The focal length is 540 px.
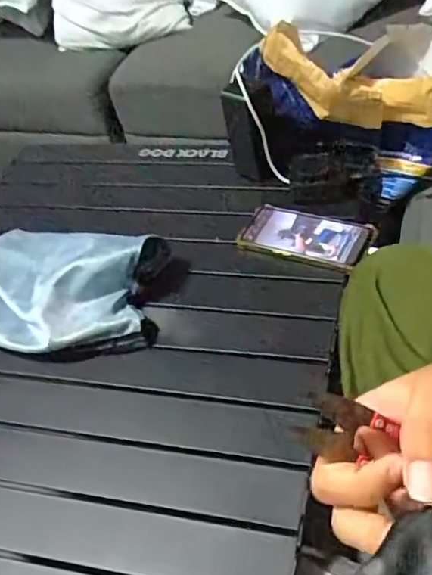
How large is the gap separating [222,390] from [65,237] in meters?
0.33

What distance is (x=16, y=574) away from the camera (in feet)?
1.53

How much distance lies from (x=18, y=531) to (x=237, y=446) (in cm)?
20.6

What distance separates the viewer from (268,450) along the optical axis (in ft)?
1.62

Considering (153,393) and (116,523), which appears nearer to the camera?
(116,523)

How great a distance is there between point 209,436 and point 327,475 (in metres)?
0.31

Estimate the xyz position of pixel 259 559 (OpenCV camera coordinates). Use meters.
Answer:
(0.036, 0.222, 0.429)

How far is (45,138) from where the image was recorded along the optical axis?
1.44 m

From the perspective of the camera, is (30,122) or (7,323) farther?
(30,122)

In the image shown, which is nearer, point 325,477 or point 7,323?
point 325,477

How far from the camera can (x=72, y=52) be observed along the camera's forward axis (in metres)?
1.36

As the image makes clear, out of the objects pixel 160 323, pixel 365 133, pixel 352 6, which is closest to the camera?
pixel 160 323

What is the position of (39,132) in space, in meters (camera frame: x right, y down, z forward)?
(-0.436, -0.387, 1.447)

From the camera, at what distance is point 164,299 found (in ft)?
2.17

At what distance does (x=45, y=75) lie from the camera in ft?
4.56

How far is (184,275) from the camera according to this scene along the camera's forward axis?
666 millimetres

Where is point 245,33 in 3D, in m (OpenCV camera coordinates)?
(0.073, -0.576, 1.258)

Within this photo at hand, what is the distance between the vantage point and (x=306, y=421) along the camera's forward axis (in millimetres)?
505

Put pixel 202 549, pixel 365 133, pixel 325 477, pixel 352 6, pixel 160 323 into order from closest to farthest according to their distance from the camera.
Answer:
1. pixel 325 477
2. pixel 202 549
3. pixel 160 323
4. pixel 365 133
5. pixel 352 6

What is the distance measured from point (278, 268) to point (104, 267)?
203 millimetres

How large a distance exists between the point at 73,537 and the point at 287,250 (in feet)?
1.27

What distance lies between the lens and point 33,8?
1.41m

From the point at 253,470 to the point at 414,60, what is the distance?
60.0 cm
